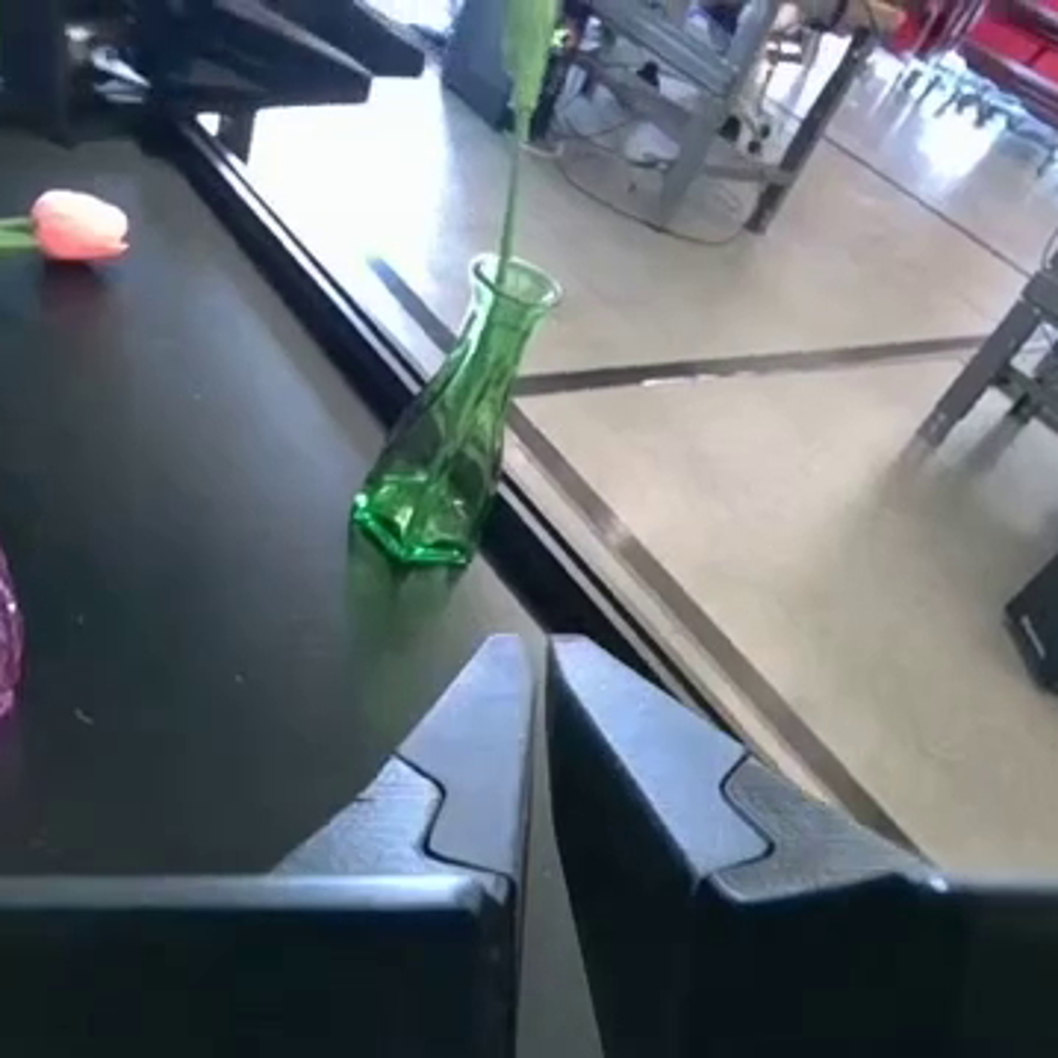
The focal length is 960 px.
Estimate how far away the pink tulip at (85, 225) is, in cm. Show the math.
Actual size ≈ 4.4 cm
Endpoints: (36, 225), (128, 225)
Apparent size = 128 − 36 = 92 px
Distance = focal length × actual size ÷ apparent size = 960 × 4.4 ÷ 92 = 45.9 cm
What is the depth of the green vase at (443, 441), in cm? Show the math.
Actual size ≈ 12.8 cm
Endpoints: (401, 562), (501, 275)
Apparent size = √((501 − 401)² + (562 − 275)²) = 304 px
Distance = focal length × actual size ÷ apparent size = 960 × 12.8 ÷ 304 = 40.4 cm
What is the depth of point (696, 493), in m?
2.11
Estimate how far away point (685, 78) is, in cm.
306.0
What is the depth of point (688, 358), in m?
2.58
